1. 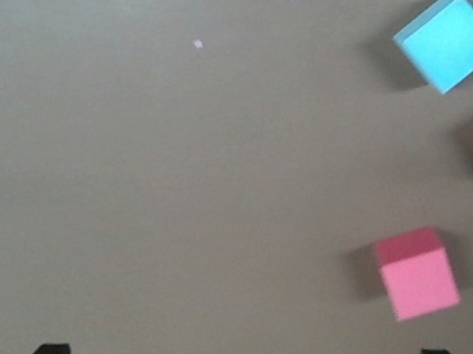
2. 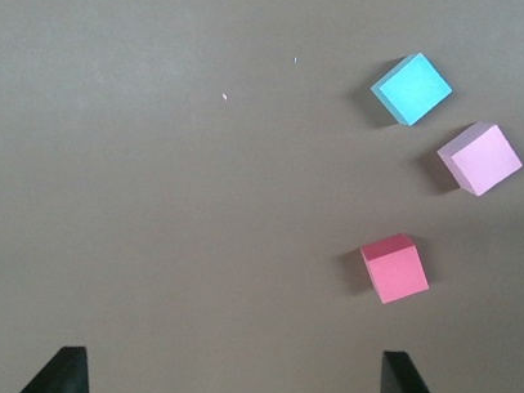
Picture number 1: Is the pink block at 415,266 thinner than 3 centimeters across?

no

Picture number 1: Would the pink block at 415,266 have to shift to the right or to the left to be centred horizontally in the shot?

left

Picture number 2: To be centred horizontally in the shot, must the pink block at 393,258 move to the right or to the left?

left

